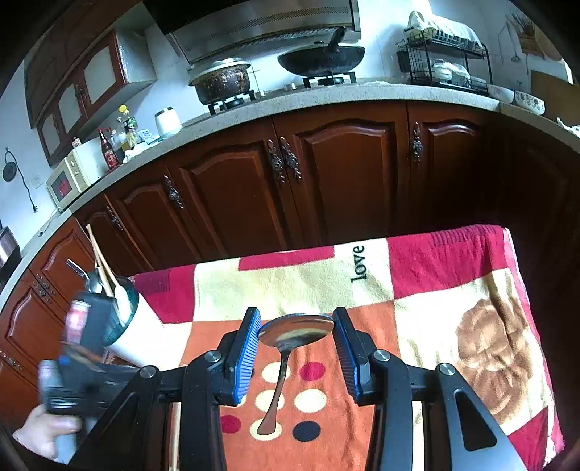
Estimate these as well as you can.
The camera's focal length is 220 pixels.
Find a spoon. Give the pixel, then the depth in inches. (Use "can't see it" if it's out of view.) Answer: (295, 330), 4 in
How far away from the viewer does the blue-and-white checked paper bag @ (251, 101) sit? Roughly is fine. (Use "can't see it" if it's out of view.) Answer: can't see it
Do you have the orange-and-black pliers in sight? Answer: no
